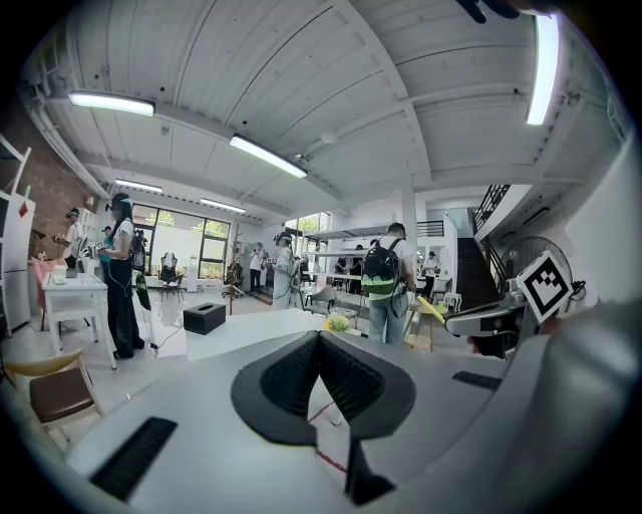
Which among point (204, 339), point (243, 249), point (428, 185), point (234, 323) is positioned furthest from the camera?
point (243, 249)

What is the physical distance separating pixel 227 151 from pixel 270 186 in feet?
4.167

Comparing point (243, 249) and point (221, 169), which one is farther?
point (243, 249)

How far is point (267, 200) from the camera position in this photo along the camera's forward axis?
153.34 inches

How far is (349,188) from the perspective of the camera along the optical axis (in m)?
3.032

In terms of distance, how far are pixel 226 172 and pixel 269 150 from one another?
1.589 metres

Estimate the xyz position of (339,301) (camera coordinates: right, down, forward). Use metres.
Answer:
(0.348, 0.724, 2.446)

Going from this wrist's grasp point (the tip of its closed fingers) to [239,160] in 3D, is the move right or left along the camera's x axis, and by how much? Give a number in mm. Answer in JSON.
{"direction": "left", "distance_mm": 1391}

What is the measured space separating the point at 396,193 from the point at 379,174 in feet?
1.611

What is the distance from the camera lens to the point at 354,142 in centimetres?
171.2

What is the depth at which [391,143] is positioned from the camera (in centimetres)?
164.8

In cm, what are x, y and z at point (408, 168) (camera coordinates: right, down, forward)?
(150.6, -151.1, 208.7)

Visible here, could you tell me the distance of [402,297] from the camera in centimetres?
128.4

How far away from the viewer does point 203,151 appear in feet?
5.972

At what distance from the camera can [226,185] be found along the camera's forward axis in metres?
3.028

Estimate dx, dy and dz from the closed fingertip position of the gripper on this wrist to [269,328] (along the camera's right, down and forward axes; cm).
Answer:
(-27.6, 33.0, 64.6)

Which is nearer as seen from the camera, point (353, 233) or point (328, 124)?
point (328, 124)

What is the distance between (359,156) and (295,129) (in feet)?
3.386

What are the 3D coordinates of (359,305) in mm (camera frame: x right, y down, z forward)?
(632, 733, 2229)

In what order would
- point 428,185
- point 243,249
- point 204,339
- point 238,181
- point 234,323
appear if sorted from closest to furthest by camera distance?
point 204,339 → point 234,323 → point 428,185 → point 238,181 → point 243,249

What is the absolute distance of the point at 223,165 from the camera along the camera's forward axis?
227.6cm

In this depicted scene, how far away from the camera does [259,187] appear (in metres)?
3.181

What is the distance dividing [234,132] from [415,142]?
95.30 inches

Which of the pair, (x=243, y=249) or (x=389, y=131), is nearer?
(x=389, y=131)

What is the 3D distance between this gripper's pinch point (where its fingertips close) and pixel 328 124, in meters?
2.193

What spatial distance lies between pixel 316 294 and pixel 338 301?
440 millimetres

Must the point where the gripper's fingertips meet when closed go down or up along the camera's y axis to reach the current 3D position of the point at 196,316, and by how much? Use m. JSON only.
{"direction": "down", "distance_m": 0.199}
